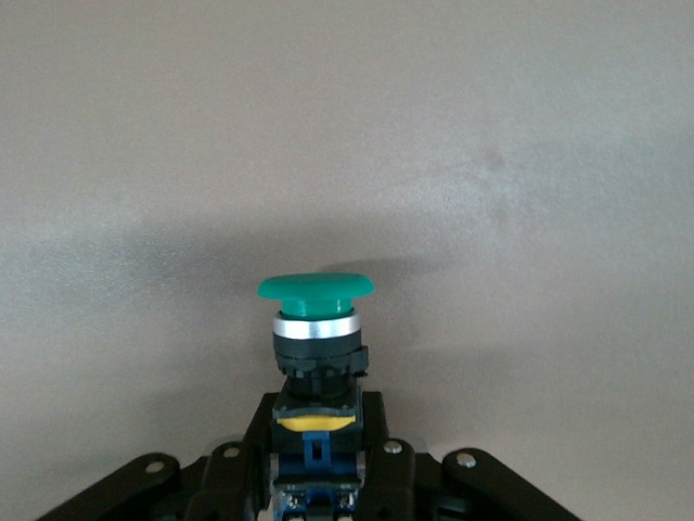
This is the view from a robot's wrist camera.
> Camera distance of the button at (316, 327)? Reply in plain English.
The z-distance from the camera to the button at (316, 327) is 13.0 cm.
> What distance separates the button at (316, 327) from pixel (598, 258)? Reply in plain English.
The vector from the button at (316, 327) to pixel (598, 258) has a length of 11.6 cm.
> Using depth, how far is pixel (629, 233) from pixel (405, 224)? Reply in plain English.
The vector from pixel (629, 233) to pixel (405, 224) has a length of 8.8 cm.
> Estimate the camera's range to pixel (405, 224). Reply in plain English.
Pixel (405, 224) appears at a camera distance of 16.6 cm.
